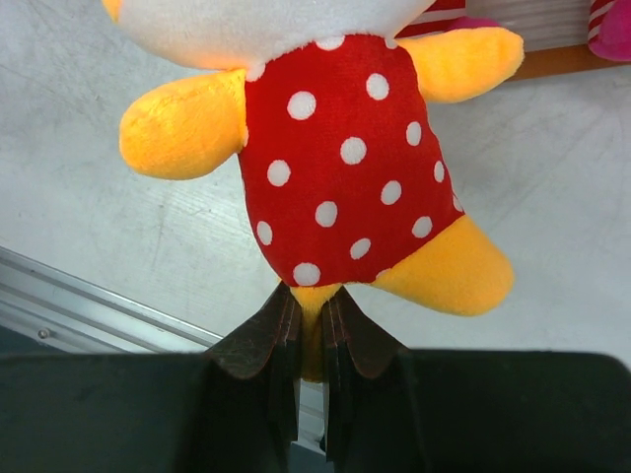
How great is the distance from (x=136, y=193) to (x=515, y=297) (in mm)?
379

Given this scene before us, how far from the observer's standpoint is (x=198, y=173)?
114 millimetres

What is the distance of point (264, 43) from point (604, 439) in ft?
0.36

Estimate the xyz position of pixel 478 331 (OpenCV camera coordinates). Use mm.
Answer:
(162, 95, 378)

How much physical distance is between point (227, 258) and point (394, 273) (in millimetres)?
277

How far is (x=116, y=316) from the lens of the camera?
1.336ft

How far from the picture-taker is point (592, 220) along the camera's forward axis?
34.8 cm

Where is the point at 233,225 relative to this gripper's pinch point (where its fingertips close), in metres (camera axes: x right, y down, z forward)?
(-0.075, -0.028, 0.227)

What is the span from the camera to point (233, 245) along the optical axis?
0.38 metres

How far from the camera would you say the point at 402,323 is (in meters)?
0.38

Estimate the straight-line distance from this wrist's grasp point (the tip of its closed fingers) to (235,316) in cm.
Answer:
26.7

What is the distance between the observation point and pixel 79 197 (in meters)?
0.38

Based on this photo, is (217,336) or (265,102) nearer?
(265,102)

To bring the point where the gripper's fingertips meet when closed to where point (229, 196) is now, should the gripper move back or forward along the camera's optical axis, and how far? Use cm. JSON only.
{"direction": "forward", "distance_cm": 22.1}

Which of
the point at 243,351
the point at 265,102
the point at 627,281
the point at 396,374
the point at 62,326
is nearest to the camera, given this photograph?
the point at 396,374

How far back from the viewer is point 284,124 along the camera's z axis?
11.4 centimetres

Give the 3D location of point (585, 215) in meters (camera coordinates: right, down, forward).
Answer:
(0.246, -0.018, 0.347)

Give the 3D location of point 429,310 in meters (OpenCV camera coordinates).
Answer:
(0.113, 0.074, 0.378)

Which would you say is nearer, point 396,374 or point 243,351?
point 396,374

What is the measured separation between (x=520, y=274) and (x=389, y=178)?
0.988ft

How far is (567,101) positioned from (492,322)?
0.686 feet

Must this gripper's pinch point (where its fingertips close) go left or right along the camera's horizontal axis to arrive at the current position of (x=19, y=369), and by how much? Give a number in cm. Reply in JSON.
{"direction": "left", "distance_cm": 2.2}

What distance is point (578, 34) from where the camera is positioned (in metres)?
0.30

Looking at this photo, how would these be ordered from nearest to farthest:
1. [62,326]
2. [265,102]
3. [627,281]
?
[265,102] → [627,281] → [62,326]

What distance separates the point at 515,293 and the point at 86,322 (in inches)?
17.30

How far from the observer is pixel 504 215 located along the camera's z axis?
353 mm

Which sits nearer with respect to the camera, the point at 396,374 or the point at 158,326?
the point at 396,374
